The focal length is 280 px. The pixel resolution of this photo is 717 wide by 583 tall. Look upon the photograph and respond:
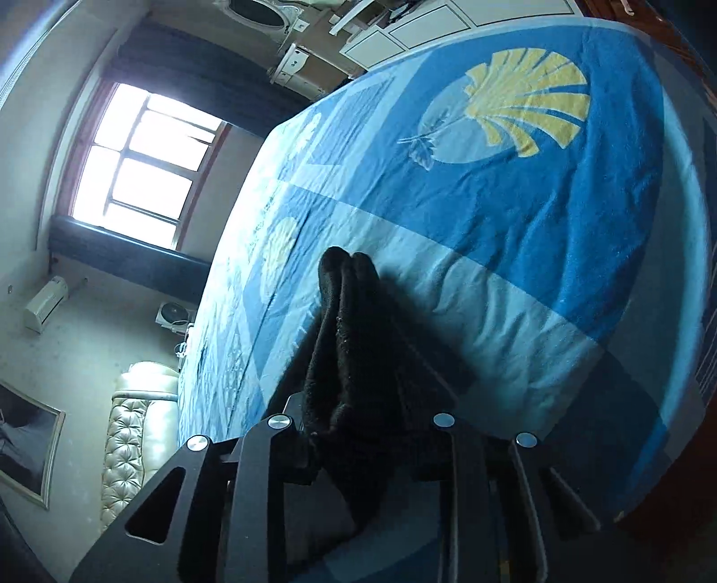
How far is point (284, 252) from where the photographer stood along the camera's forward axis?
36.5 centimetres

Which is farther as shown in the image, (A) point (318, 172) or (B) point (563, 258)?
(A) point (318, 172)

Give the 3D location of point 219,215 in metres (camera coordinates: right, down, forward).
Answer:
(-1.602, -0.959, 2.666)

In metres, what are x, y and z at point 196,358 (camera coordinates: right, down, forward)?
(-0.748, 0.259, 1.056)

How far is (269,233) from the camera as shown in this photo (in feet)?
1.541

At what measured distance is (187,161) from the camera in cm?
234.1

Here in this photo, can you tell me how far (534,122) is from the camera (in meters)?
0.109

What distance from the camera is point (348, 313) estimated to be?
0.407 ft

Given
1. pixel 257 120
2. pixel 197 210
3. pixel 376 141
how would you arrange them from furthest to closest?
pixel 197 210 → pixel 257 120 → pixel 376 141

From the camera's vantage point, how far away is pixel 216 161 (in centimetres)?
239.0

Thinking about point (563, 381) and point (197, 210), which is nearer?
point (563, 381)

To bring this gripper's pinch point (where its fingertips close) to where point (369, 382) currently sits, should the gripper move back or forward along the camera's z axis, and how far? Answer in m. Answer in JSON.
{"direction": "back", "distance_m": 0.033}

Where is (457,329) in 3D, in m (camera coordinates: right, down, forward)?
(0.046, 0.014, 0.129)

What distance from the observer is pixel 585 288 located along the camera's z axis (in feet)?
0.273

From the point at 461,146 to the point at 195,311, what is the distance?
127.89 inches

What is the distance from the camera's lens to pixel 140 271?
2335 mm

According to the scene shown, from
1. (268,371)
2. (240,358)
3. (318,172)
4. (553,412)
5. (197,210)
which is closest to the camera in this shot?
(553,412)

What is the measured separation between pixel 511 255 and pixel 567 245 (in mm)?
29

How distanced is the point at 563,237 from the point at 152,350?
3.019m

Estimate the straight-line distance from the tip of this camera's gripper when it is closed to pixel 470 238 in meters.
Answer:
0.090

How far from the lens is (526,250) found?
0.109 meters

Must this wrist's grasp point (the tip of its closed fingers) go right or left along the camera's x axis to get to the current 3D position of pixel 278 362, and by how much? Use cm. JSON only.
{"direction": "left", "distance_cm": 9.4}

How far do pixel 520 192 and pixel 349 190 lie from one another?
180 millimetres

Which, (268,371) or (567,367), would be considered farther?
(268,371)

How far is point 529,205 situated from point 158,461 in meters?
1.880

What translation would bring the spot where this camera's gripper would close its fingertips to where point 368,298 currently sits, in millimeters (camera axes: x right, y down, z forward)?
(2, -38, 9)

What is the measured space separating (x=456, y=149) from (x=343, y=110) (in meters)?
0.319
